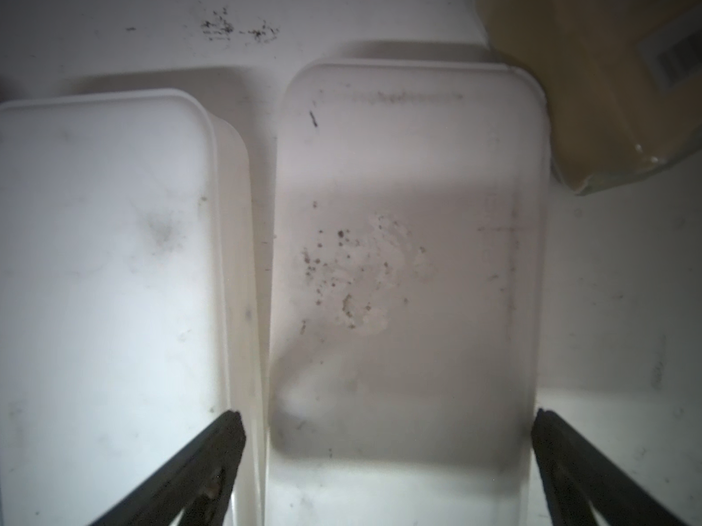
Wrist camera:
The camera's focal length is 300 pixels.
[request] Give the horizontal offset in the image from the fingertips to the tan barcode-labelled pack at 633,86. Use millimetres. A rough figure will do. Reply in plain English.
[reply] Around 64 millimetres to the right.
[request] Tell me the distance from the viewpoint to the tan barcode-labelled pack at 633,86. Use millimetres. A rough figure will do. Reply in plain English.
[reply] The depth is 78 millimetres.
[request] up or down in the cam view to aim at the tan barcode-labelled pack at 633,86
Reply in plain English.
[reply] Up, toward the tan barcode-labelled pack at 633,86.
